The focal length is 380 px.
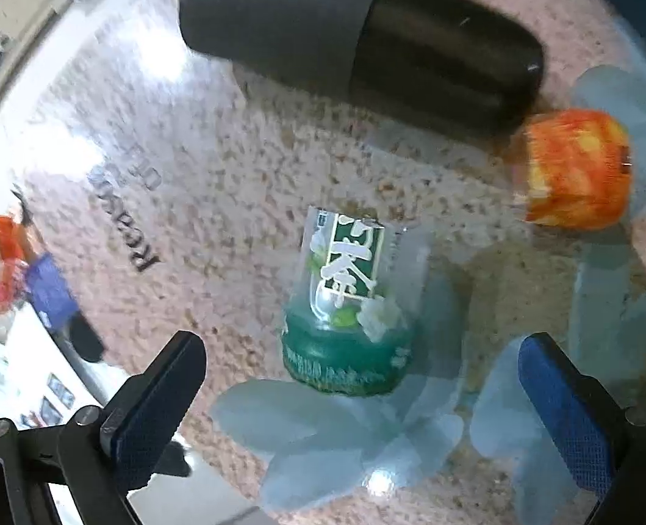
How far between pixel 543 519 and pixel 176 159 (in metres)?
0.40

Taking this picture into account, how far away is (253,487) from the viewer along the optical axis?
0.783 ft

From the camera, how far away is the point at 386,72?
148 mm

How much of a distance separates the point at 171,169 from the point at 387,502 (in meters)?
0.27

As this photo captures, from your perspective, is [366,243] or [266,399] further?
[266,399]

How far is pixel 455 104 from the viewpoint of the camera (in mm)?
153

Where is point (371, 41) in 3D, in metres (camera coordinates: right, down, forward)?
(0.019, -0.093, 0.137)

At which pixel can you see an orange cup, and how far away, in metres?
(573, 166), 0.139 metres

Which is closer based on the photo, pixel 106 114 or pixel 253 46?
pixel 253 46

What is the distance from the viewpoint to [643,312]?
0.20 meters

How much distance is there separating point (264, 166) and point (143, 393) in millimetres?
159

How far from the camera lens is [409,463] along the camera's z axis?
0.737 feet

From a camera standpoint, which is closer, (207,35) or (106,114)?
(207,35)

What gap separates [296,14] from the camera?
0.14 meters

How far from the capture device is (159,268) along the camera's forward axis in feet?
0.75

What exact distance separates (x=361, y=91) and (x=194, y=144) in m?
0.11

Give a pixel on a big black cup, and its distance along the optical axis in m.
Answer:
[357,26], 0.134 m

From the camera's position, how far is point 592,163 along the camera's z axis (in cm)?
13.5

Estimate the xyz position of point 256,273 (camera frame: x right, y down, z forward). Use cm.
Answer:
(-4.0, 0.7, 22.1)

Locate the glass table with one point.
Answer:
(230, 163)
